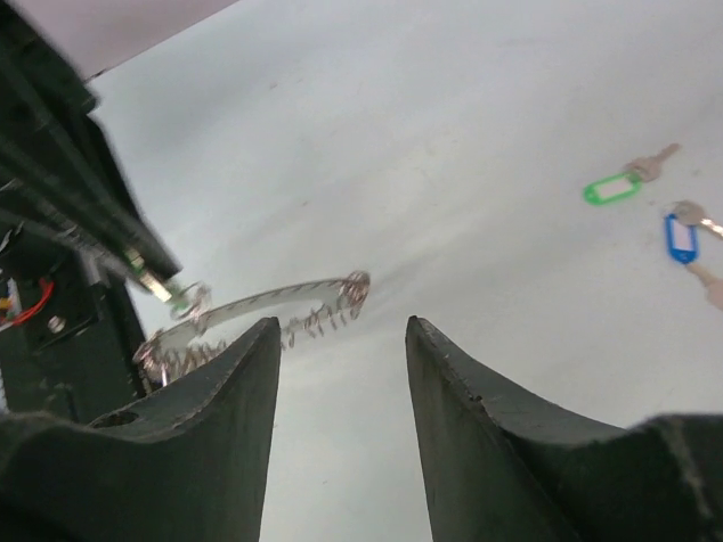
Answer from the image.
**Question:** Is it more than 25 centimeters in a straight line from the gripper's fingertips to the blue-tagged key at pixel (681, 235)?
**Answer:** Yes

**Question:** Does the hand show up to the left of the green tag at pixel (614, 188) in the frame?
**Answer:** Yes

